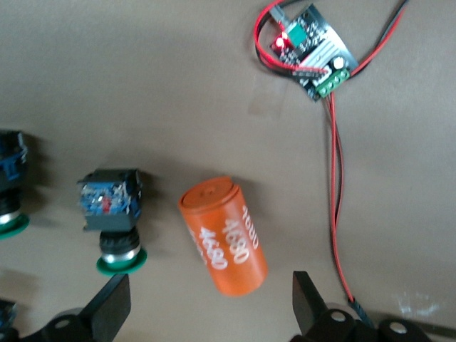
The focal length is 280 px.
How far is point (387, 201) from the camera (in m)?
0.222
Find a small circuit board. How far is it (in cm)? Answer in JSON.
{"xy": [309, 43], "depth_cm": 17.1}
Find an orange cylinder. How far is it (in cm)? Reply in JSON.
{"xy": [214, 210], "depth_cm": 18.2}
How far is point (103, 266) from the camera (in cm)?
21.6
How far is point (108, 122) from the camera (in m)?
0.200
